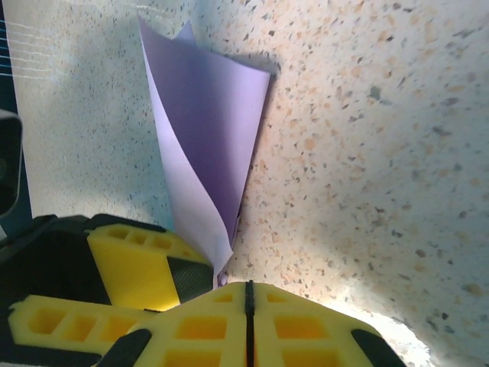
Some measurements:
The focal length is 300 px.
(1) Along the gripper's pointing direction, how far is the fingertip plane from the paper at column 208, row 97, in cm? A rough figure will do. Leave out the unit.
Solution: 7
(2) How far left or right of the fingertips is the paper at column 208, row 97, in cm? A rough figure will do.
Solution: 2 left
